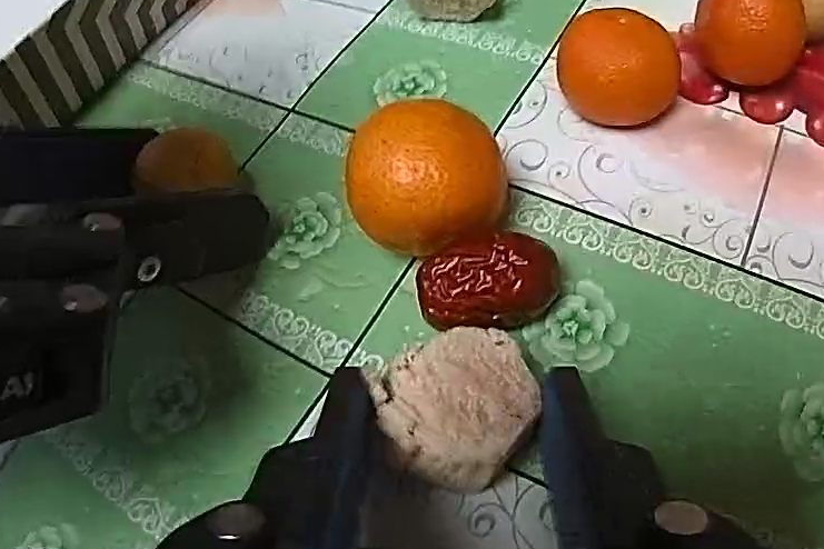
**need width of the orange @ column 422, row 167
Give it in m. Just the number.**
0.032

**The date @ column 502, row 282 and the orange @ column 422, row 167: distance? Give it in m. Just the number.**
0.027

